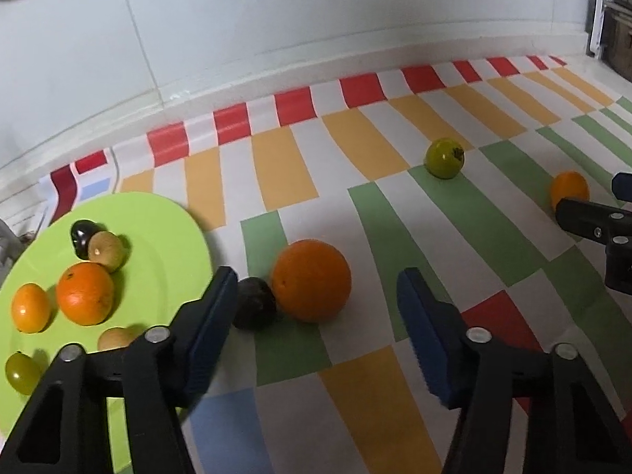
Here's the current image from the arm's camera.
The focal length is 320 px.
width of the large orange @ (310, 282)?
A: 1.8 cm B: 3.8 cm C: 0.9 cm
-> B
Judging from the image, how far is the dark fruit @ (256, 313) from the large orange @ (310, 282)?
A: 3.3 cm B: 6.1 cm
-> A
